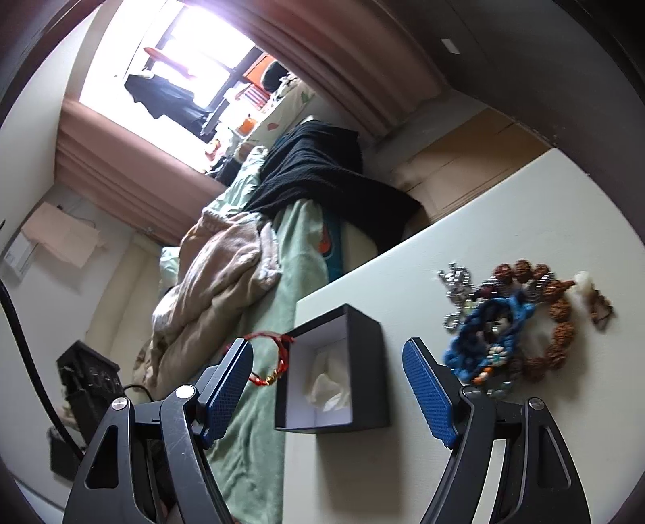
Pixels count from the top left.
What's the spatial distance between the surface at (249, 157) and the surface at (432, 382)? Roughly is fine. about 149cm
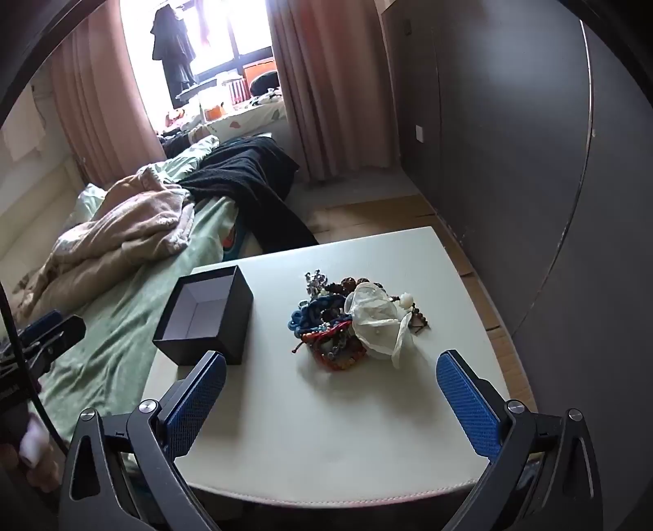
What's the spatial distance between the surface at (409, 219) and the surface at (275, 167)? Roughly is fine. about 69cm
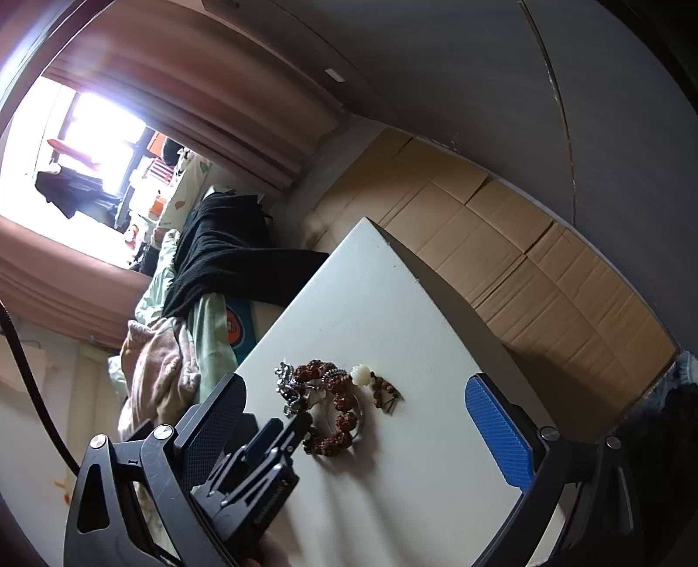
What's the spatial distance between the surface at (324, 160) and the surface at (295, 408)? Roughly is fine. about 143cm
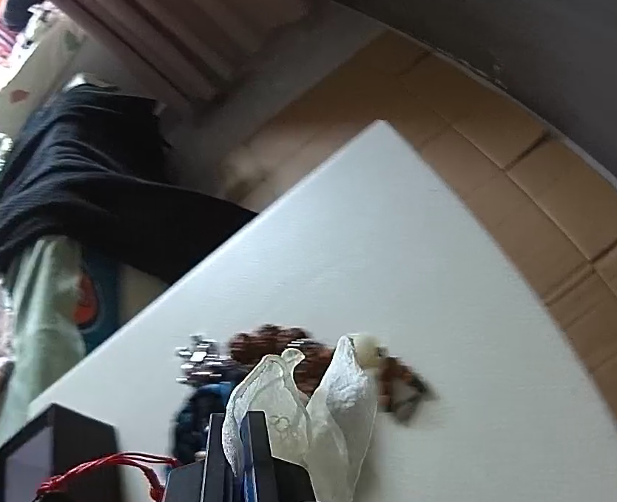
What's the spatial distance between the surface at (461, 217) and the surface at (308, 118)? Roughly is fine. about 103cm
